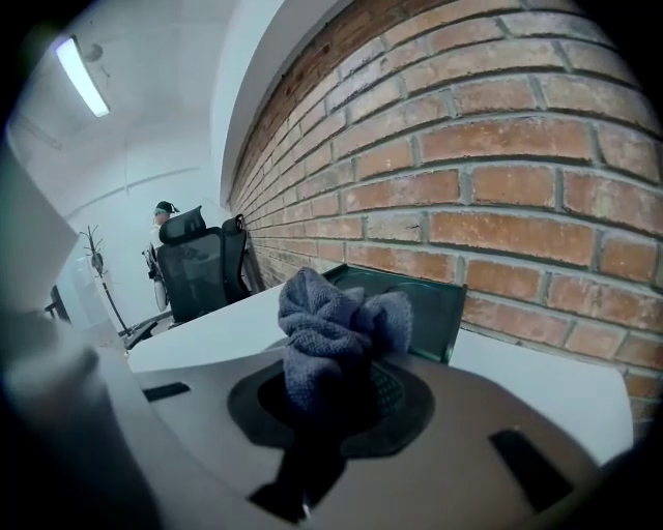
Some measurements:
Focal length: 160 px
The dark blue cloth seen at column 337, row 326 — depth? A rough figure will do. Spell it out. Eighty millimetres
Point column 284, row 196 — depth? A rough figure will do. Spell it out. Five hundred thirty-eight millimetres
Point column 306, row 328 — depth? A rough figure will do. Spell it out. Seventy-eight millimetres
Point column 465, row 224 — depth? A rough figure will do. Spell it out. One hundred sixty-nine millimetres
